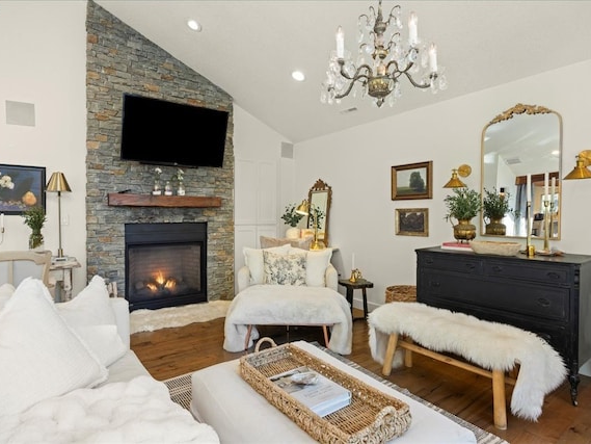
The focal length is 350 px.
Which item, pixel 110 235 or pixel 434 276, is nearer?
pixel 434 276

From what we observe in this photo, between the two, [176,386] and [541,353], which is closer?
[541,353]

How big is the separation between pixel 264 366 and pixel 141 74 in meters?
3.83

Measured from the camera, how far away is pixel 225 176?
479 centimetres

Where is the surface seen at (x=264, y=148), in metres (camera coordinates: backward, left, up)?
(-5.12, 0.46, 1.07)

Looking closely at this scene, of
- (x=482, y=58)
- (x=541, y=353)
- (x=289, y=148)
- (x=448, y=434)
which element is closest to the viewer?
(x=448, y=434)

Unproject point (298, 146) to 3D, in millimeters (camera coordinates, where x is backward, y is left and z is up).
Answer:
(-5341, -42, 1143)

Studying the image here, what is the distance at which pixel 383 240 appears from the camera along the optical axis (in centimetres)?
411

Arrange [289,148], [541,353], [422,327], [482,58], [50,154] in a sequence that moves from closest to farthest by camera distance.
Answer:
[541,353] < [422,327] < [482,58] < [50,154] < [289,148]

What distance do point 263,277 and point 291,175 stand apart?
231 centimetres

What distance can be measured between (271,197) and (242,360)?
3629 mm

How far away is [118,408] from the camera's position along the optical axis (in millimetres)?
1216

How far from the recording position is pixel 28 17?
3508mm

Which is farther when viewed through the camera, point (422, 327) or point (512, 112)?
point (512, 112)

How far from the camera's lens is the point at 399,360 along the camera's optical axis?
278 centimetres

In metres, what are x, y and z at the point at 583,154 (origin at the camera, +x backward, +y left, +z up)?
(-2.63, -2.07, 0.49)

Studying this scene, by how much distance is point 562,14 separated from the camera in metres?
2.36

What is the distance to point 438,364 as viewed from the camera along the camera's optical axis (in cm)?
284

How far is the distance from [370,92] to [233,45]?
2.31m

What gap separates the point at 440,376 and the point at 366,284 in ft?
4.20

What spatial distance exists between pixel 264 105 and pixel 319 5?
1.90m

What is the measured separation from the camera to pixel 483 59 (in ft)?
9.52

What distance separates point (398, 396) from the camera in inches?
60.3
